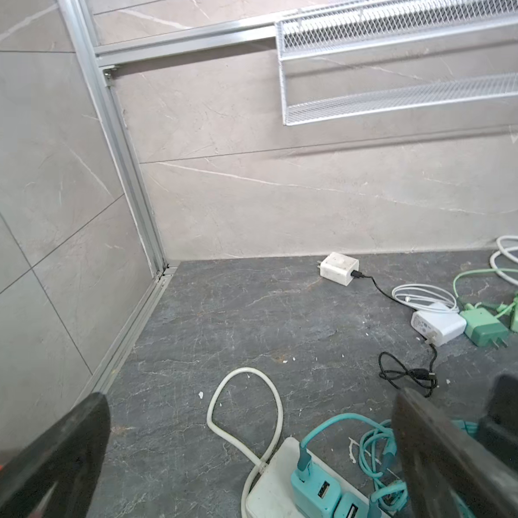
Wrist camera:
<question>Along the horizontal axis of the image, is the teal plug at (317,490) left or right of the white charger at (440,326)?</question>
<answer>left</answer>
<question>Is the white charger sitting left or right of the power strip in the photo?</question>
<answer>right</answer>
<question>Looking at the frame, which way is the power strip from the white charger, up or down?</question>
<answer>down</answer>
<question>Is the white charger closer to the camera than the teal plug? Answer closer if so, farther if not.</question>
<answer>farther</answer>
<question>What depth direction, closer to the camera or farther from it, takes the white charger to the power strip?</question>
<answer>closer</answer>
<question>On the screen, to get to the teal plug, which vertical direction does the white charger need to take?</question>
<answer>down</answer>
